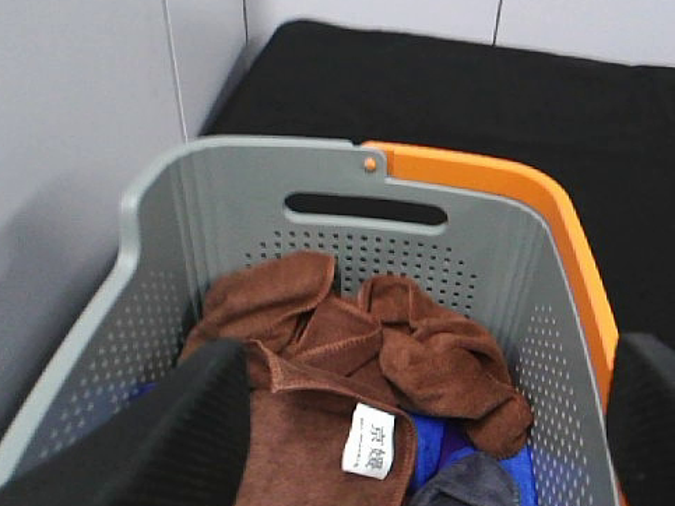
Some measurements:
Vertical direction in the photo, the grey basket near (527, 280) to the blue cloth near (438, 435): down.
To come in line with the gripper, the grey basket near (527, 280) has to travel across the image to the left.
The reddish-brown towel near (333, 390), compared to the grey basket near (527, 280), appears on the left side in the image.
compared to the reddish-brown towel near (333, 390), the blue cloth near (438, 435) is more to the right in this shot.
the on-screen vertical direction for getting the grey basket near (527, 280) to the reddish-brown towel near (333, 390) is down
